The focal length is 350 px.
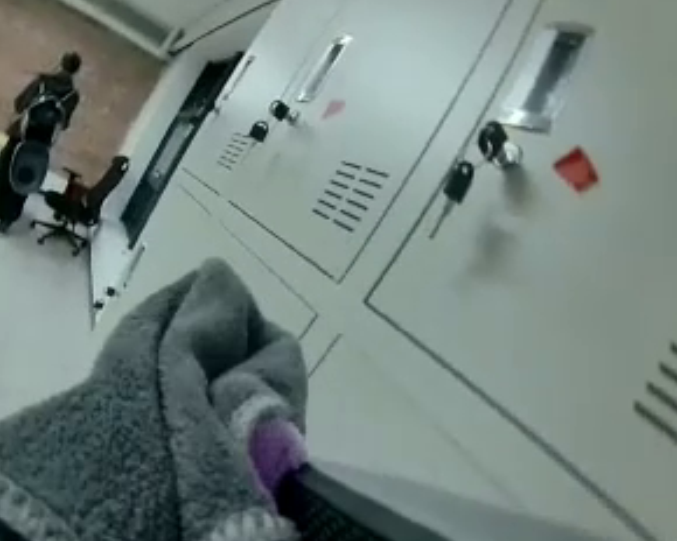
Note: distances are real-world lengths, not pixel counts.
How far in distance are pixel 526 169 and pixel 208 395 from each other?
0.778 ft

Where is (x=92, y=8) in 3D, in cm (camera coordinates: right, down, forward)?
(-293.8, -351.3, 317.8)

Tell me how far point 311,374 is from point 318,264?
0.322 ft

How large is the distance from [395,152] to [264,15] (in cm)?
275.7

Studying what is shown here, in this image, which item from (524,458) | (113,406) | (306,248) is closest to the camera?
(113,406)

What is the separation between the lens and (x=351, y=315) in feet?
0.92

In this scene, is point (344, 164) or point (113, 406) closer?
point (113, 406)

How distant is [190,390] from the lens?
3.39 inches

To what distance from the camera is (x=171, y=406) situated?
0.258 feet

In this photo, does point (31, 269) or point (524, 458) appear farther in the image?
point (31, 269)

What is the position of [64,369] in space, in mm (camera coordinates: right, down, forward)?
(-1581, 607, 1613)

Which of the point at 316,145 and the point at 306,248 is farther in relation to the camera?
the point at 316,145

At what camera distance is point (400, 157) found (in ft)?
1.00

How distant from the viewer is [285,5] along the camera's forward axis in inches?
25.13

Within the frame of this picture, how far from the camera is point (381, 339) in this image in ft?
0.84

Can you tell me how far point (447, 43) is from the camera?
314mm

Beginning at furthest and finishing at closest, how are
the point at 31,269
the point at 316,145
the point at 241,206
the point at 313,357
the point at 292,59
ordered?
the point at 31,269 > the point at 292,59 > the point at 241,206 > the point at 316,145 > the point at 313,357

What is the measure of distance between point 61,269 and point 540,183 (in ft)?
11.51

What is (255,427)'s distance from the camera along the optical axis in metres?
0.09

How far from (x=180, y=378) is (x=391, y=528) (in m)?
0.06

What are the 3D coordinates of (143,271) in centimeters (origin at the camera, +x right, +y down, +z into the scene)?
(-37.5, 0.2, 61.1)

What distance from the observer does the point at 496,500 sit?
17.1cm

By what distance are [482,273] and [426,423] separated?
0.10 m
